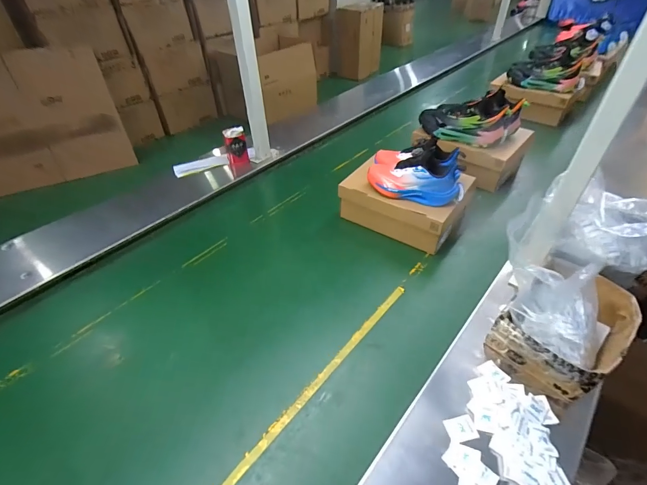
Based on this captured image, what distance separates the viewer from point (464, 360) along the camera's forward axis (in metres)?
0.637

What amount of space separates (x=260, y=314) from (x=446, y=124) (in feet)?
2.672

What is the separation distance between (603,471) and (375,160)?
0.834 metres

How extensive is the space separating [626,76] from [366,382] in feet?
8.665

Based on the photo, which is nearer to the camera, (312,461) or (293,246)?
(312,461)

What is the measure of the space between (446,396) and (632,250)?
18.44 inches

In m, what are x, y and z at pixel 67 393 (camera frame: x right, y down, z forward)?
(-0.590, 0.347, 0.788)

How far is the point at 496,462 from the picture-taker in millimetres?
520

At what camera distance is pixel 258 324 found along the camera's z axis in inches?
35.47

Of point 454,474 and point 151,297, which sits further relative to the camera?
point 151,297

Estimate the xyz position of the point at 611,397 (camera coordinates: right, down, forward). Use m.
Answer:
(0.985, 0.530, 1.171)

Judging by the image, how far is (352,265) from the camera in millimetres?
1012

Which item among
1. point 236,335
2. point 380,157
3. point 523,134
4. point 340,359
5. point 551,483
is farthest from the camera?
point 523,134

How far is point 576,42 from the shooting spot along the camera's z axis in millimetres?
1529

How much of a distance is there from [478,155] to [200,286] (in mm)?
900

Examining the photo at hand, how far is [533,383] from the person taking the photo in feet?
2.043

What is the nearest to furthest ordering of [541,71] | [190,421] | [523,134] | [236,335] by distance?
1. [190,421]
2. [236,335]
3. [523,134]
4. [541,71]

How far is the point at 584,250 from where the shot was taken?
66.5 cm

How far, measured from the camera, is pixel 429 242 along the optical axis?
34.46 inches

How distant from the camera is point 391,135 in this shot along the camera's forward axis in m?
1.518

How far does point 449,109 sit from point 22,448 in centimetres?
143.0

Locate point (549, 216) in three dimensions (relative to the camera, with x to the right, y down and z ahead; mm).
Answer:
(439, -50, 666)

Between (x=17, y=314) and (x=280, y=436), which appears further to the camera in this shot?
(x=17, y=314)
